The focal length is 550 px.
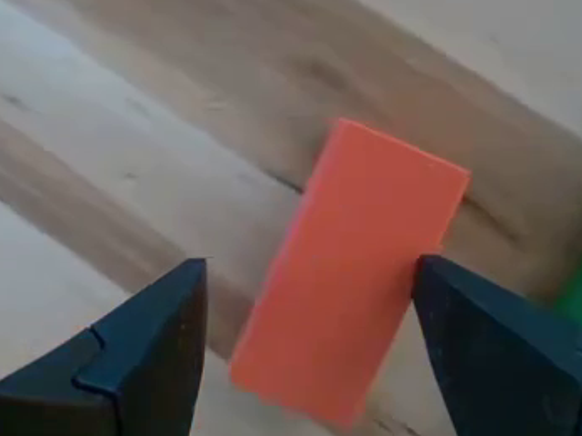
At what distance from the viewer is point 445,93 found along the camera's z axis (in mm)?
123

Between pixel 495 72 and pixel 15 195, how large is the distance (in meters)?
0.121

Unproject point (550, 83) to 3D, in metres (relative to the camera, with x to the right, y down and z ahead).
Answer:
(0.058, -0.030, 0.121)

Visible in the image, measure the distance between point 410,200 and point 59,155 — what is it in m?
0.087

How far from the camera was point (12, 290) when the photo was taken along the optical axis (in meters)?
0.141

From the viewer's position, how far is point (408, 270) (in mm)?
113

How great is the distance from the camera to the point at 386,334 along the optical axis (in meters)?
0.115

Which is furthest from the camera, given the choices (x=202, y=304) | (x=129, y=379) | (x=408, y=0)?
(x=408, y=0)

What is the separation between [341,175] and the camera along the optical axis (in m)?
0.111

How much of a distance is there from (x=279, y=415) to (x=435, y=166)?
72 millimetres

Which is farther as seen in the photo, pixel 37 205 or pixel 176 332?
pixel 37 205

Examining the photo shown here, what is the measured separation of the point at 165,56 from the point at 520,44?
82 millimetres

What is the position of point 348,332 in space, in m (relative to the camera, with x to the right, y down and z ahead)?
(0.012, 0.024, 0.115)

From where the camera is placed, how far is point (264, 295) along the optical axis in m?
0.115

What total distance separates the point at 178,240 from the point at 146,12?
56 millimetres

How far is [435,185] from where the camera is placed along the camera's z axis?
11.0 centimetres

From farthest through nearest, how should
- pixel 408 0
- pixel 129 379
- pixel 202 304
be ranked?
pixel 408 0
pixel 202 304
pixel 129 379

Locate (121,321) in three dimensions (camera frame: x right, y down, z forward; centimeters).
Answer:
(-2.4, 1.5, 7.7)

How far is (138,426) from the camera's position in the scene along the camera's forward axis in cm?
6.7

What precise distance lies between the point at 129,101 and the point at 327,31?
5.1cm

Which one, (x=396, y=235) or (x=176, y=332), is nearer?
(x=176, y=332)

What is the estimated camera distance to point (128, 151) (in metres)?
0.133

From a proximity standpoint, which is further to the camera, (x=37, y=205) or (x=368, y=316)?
(x=37, y=205)
